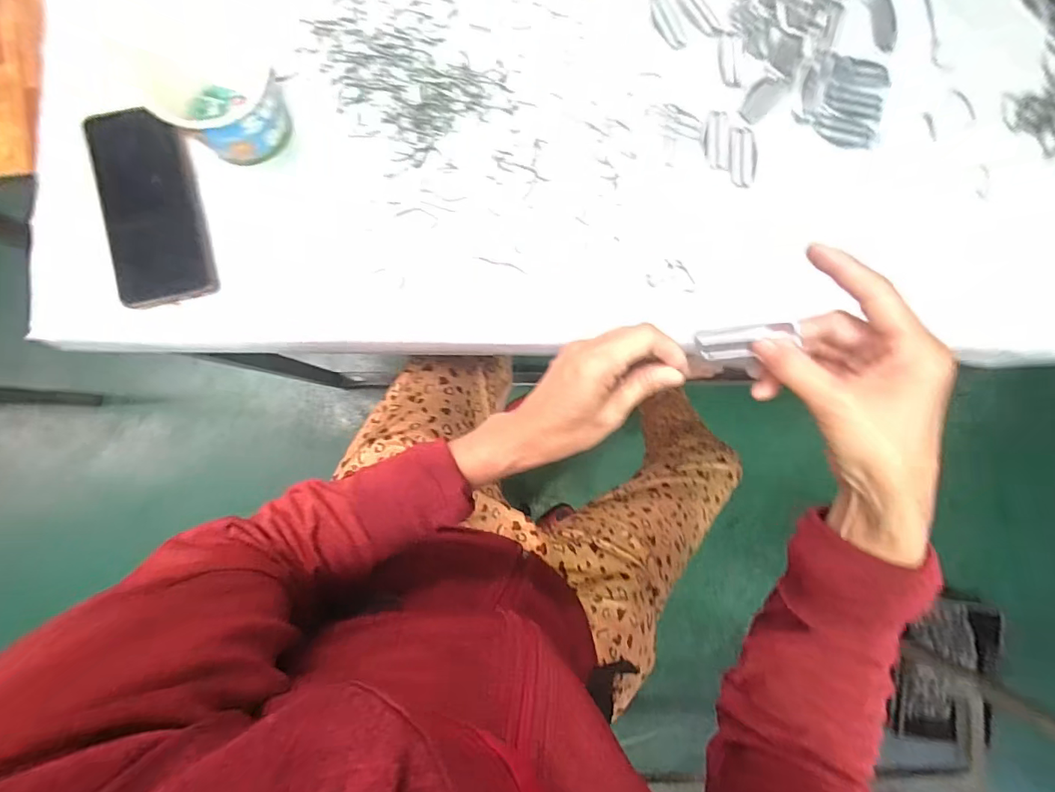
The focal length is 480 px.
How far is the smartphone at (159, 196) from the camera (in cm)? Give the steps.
Opposite edges: (130, 108), (172, 303)
Actual size across the line of sight ≈ 17.0 cm
Size in pixels = √((172 − 130)² + (303 − 108)²) = 199 px
Distance = focal length × actual size ÷ size in pixels = 480 × 17.0 ÷ 199 = 41.0 cm
